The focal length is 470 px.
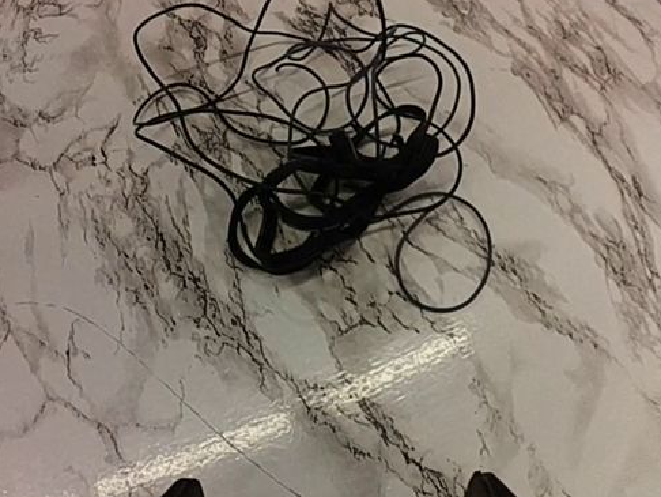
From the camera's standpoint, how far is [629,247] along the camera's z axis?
22.1 centimetres

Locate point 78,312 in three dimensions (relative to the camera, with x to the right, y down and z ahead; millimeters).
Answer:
(-118, 29, 197)

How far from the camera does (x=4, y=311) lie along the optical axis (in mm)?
194

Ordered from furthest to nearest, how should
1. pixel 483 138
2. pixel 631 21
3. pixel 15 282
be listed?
pixel 631 21
pixel 483 138
pixel 15 282

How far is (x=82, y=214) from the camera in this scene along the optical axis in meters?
0.21

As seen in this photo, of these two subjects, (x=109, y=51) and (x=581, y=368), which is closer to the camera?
(x=581, y=368)

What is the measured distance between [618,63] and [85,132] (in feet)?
1.15

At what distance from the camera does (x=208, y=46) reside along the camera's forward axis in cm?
25.7

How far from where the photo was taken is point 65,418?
0.18m

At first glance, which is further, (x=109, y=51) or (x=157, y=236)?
(x=109, y=51)

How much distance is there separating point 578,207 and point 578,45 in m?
0.14

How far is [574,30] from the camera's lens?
0.28 metres

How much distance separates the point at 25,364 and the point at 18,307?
0.03 m

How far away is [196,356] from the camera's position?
0.19 m

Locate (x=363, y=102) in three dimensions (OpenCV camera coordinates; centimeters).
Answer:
(1.6, -7.2, 22.5)

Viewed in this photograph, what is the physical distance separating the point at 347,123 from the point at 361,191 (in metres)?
0.04

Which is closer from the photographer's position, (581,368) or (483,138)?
(581,368)

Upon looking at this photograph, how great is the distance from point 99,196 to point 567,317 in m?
0.24

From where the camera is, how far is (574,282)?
212 mm

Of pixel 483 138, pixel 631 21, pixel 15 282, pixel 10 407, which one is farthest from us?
pixel 631 21

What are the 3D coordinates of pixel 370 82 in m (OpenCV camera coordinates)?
(0.022, -0.090, 0.245)

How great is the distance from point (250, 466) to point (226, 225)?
0.355 feet

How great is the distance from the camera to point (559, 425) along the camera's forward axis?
0.19 meters
